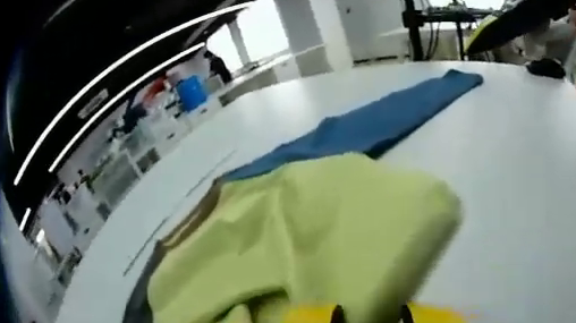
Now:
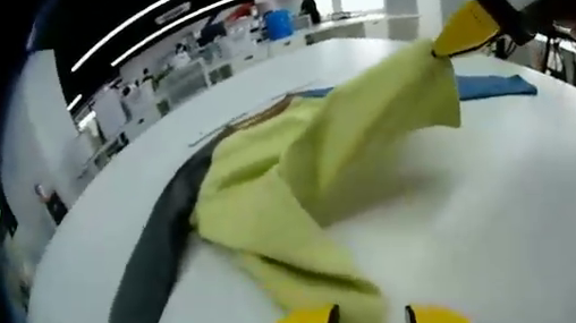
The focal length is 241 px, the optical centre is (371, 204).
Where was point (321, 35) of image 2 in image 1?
[235, 93]
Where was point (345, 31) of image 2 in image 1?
[257, 81]
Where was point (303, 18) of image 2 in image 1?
[213, 80]
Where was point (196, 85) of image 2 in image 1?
[129, 178]
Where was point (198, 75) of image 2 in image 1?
[127, 167]
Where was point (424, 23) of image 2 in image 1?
[331, 50]
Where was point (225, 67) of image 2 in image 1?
[151, 151]
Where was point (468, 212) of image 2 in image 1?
[500, 311]
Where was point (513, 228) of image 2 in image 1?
[557, 304]
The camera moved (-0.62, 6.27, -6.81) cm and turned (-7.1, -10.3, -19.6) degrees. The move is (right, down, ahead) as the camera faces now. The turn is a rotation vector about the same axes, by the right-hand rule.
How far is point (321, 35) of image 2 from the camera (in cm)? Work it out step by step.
Same point in image 1: (235, 93)
Lens distortion: too large to triangulate
Depth ≈ 227.0 cm
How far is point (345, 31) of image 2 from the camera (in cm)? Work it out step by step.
Same point in image 1: (257, 81)
Lens distortion: too large to triangulate
Depth ≈ 234.0 cm
